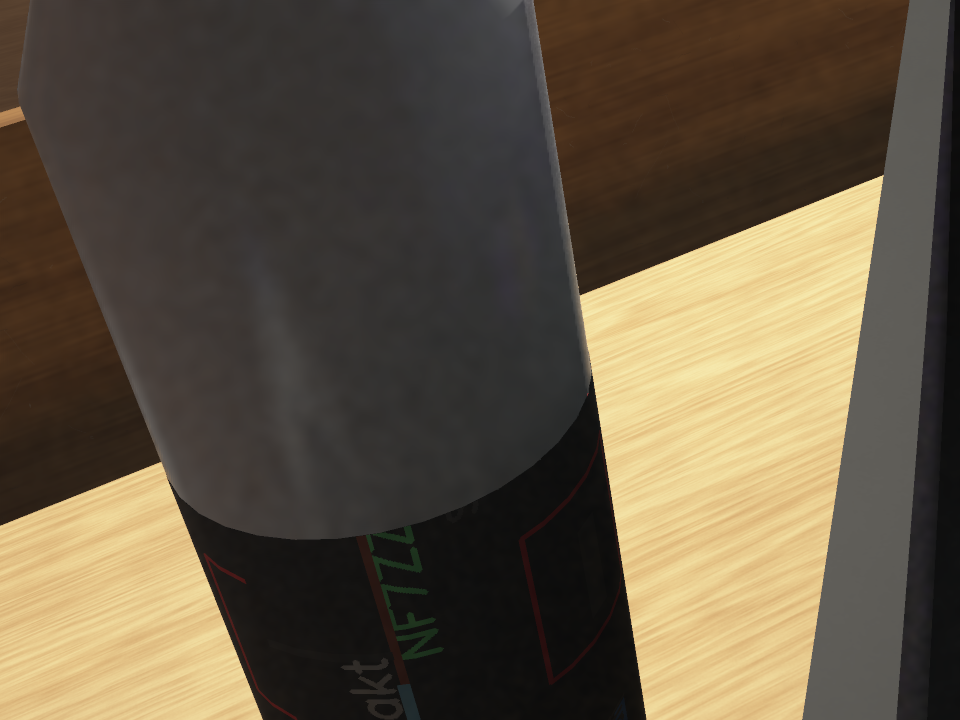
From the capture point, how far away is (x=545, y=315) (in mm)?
218

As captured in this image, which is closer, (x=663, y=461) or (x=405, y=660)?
(x=405, y=660)

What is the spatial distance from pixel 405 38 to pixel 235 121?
0.027 metres

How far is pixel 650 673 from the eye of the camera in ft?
1.258

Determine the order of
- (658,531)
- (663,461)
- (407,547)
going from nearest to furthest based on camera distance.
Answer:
(407,547), (658,531), (663,461)

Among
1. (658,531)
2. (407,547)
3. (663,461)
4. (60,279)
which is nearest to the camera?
(407,547)

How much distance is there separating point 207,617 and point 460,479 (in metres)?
0.254

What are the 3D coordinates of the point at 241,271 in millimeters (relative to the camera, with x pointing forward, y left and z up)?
(189, 36, 13)

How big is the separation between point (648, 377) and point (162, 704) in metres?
0.230

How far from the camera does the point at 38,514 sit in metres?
0.513

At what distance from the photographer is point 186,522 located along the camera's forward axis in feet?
0.802

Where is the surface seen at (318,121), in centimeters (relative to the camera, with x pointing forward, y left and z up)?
(17.8, 2.3, 3.4)

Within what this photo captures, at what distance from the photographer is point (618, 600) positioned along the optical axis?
0.267 m

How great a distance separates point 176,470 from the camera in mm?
229

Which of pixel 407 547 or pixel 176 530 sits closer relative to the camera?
pixel 407 547

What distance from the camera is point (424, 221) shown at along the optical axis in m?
0.191

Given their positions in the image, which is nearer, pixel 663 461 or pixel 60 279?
pixel 663 461

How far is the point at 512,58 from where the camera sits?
196 millimetres

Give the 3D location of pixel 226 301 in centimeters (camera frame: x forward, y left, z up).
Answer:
(19.3, 3.9, 0.9)

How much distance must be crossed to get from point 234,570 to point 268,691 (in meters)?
0.036

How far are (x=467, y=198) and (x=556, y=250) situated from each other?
3.0 centimetres

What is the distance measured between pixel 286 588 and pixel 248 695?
0.639 feet

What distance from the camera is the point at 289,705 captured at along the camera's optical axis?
252 millimetres
